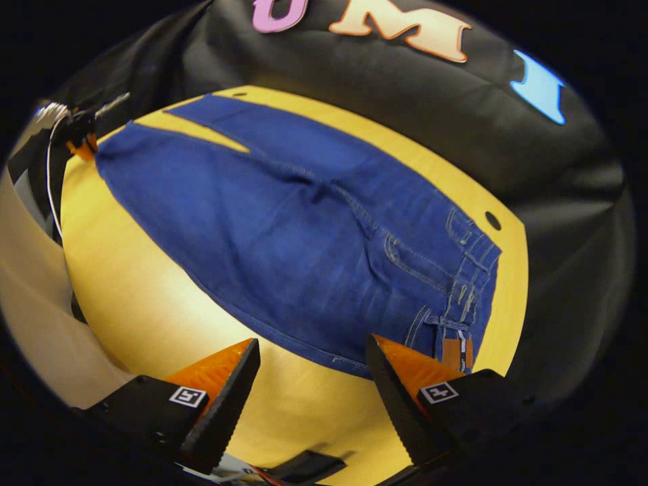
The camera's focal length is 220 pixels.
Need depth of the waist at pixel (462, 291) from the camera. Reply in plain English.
Roughly 224mm.

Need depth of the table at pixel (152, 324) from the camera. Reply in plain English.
Roughly 153mm.

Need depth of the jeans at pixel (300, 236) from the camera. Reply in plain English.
Roughly 233mm.

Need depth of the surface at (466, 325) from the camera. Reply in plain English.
Roughly 199mm.

